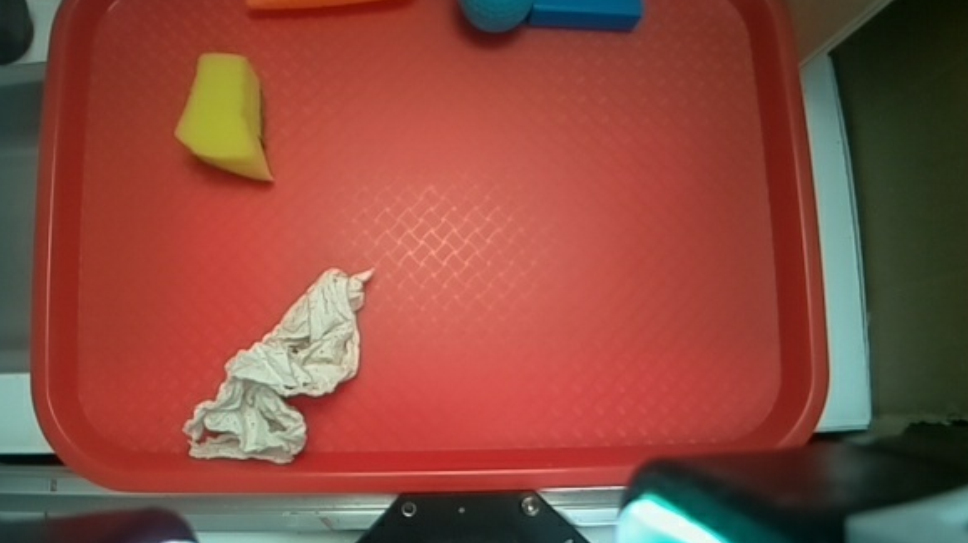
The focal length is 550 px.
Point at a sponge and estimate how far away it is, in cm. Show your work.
Position in the image: (219, 126)
Edge pixels: (210, 53), (225, 169)
Span in pixels = √((225 − 210)² + (169 − 53)²) = 117 px
Physical span ≈ 5.8 cm
Depth = focal length × physical span / span in pixels = 550 × 5.8 / 117 = 27.3 cm
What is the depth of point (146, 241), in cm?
28.6
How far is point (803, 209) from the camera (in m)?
0.283
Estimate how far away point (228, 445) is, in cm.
26.8
